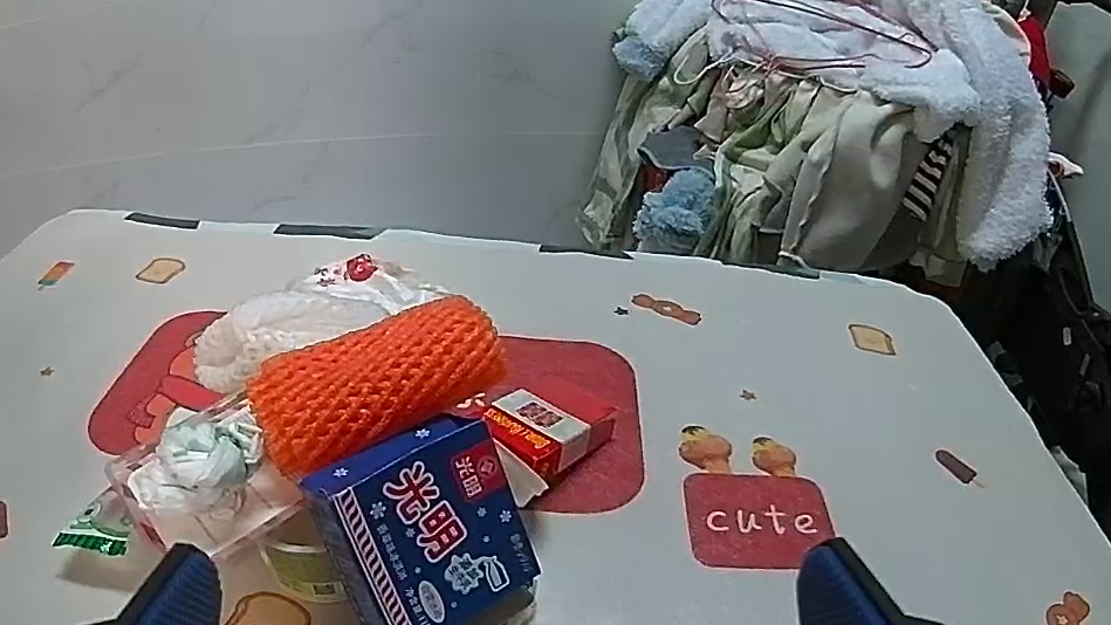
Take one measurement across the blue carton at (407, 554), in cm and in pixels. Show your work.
Physical size: about 8.7 cm
Edges: (342, 582), (520, 506)
Size in pixels = sqrt((520 - 342)^2 + (582 - 506)^2) = 194 px
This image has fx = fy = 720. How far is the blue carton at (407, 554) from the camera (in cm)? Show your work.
Depth = focal length * physical size / size in pixels = 720 * 8.7 / 194 = 32.3 cm
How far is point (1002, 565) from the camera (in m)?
0.373
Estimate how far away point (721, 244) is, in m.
0.973
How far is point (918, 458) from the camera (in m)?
0.463
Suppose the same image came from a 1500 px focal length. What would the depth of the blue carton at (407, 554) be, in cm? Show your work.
Depth = focal length * physical size / size in pixels = 1500 * 8.7 / 194 = 67.3 cm
